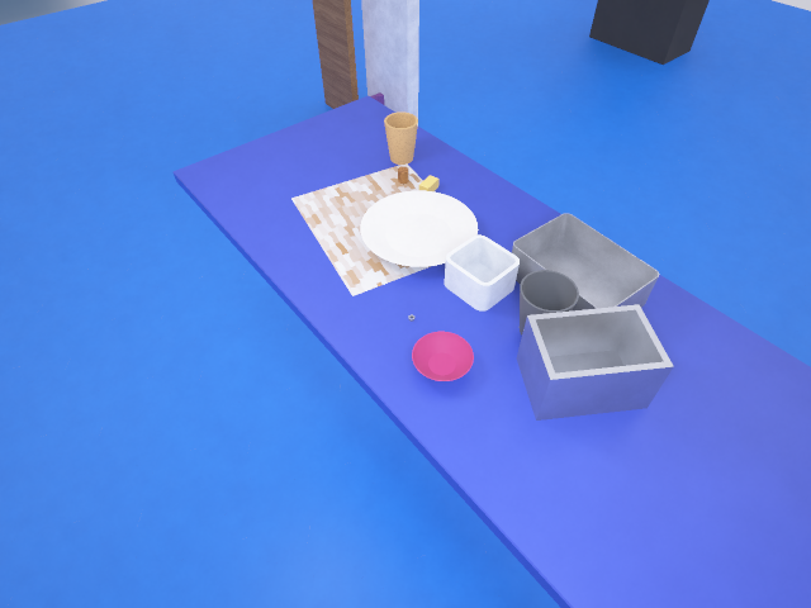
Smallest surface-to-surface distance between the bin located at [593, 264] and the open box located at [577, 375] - 1.9 cm
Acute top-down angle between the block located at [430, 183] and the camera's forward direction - 35 deg
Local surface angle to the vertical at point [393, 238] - 89 deg
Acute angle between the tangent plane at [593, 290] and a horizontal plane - 0 deg
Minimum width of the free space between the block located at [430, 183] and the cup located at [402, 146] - 8.3 cm
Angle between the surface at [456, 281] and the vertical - 0 deg
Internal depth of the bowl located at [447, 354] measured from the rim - 2.1 cm
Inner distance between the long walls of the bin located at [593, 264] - 13.3 cm
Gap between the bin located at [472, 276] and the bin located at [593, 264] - 0.8 cm
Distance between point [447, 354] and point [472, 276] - 12.8 cm
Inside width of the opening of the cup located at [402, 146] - 6.0 cm
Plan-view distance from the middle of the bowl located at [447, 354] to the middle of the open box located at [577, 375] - 20.0 cm
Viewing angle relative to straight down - 42 deg
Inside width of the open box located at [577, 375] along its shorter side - 8.8 cm
